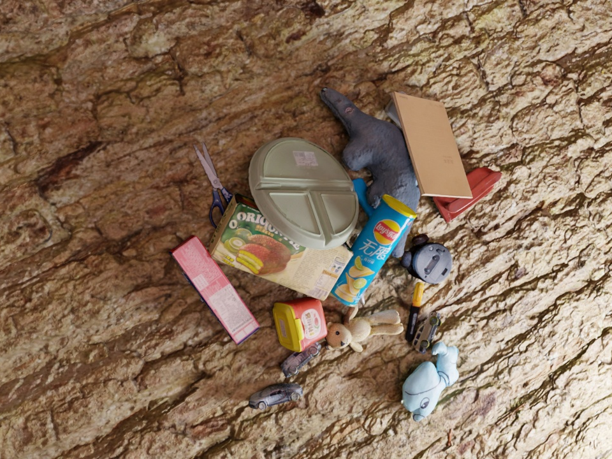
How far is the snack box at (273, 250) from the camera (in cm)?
105.6
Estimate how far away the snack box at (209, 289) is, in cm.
105.7
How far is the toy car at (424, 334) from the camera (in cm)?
118.8
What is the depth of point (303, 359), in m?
1.101
